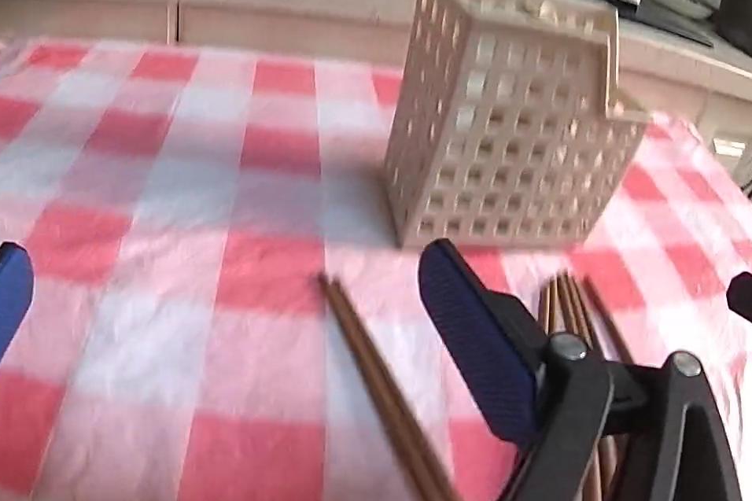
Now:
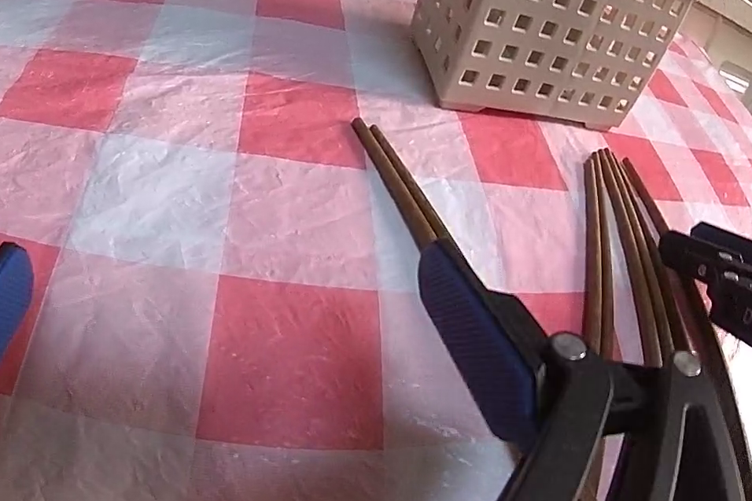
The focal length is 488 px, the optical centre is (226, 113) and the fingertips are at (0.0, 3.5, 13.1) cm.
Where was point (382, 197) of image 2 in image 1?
[337, 344]
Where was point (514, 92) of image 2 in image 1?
[470, 235]
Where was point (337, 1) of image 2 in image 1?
[315, 147]
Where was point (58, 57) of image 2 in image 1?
[63, 213]
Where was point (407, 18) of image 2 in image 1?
[379, 159]
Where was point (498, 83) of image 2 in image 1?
[454, 229]
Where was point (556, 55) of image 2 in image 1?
[509, 199]
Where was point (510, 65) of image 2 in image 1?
[464, 214]
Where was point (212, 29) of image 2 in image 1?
[200, 185]
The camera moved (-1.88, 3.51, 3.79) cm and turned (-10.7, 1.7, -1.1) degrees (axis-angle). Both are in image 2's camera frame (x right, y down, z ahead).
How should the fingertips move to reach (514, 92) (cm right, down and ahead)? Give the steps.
Match in image 1: (470, 235)
Lens distortion: too large to triangulate
Depth by eye ~ 22.4 cm
Right of the camera ~ 15.1 cm
Down from the camera ~ -1.1 cm
From the fingertips = (right, down, depth) - fingertips = (15.1, -1.1, 22.4) - (0.0, 3.5, 13.1) = (15.1, -4.6, 9.3) cm
Between the fingers? no
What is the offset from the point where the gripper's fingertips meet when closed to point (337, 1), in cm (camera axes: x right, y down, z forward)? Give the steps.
Match in image 1: (315, 147)
Lens distortion: too large to triangulate
Depth by eye ~ 31.3 cm
Right of the camera ~ 7.4 cm
Down from the camera ~ -7.4 cm
From the fingertips = (right, down, depth) - fingertips = (7.4, -7.4, 31.3) - (0.0, 3.5, 13.1) = (7.4, -10.9, 18.2) cm
Between the fingers? no
